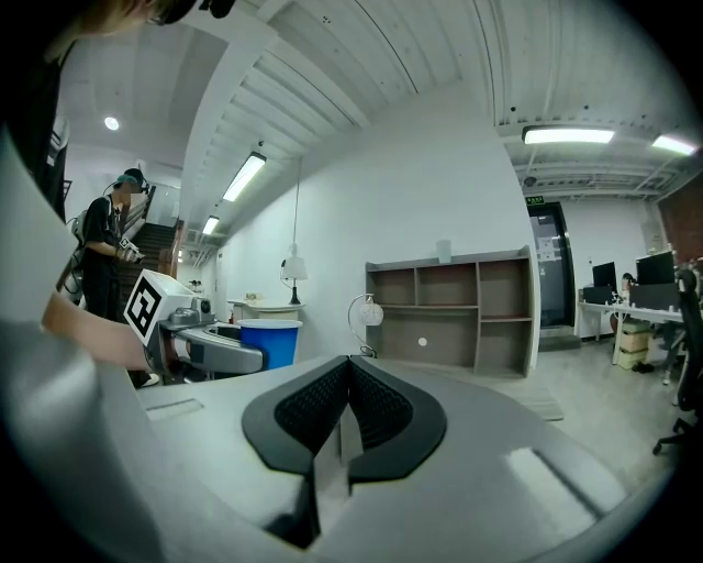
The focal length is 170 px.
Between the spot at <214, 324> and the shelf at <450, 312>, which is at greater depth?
shelf at <450, 312>
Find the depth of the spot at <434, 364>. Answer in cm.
84.7
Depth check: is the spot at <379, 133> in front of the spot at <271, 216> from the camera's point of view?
yes
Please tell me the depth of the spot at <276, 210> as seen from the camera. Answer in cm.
209.3
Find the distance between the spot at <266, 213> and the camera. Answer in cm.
228.5
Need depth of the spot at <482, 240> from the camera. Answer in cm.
75.0
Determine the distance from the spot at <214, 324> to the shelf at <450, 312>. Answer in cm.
98.2
